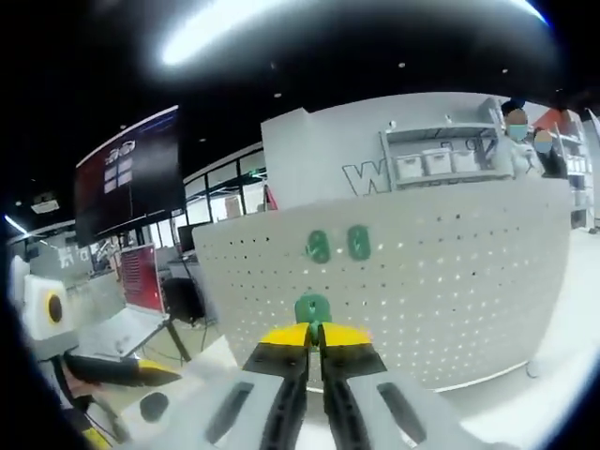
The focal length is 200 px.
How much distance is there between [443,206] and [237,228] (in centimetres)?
29.5

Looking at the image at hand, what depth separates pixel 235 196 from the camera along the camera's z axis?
3.987 metres

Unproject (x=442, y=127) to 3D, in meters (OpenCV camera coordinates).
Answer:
(1.419, -1.133, 1.621)

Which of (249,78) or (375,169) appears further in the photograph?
(375,169)

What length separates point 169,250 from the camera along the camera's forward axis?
3444 mm

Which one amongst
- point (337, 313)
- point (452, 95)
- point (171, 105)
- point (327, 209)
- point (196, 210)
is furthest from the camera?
point (196, 210)

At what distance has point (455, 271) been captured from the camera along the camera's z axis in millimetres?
201

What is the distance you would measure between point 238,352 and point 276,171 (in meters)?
2.715

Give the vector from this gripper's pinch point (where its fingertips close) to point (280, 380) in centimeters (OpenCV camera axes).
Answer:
(-2.2, -0.5, -7.6)

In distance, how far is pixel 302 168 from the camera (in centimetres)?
270.3

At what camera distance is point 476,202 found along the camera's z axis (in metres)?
0.179

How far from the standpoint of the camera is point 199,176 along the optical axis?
4.317 m

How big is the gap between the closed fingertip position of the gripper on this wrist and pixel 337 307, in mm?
150

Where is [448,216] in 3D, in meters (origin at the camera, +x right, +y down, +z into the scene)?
(0.161, -0.017, 0.196)

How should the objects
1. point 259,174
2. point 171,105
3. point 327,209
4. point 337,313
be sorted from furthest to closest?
1. point 259,174
2. point 171,105
3. point 337,313
4. point 327,209

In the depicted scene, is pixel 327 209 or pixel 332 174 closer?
pixel 327 209

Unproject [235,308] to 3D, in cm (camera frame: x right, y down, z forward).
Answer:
(-14.9, 15.3, 34.3)

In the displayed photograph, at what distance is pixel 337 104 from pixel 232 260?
3010mm

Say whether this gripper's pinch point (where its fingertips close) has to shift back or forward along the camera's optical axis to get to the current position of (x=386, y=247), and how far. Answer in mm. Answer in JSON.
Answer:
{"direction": "forward", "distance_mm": 101}

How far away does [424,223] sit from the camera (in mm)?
208

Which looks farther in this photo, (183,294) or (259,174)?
(259,174)

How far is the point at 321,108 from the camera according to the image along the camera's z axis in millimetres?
2644

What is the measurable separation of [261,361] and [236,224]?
0.267 m

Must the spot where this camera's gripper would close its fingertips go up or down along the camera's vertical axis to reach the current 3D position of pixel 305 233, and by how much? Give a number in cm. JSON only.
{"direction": "up", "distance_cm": 5.0}

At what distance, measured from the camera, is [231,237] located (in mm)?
311

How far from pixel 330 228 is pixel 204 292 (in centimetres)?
232.9

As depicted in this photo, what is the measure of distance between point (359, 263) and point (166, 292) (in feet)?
8.840
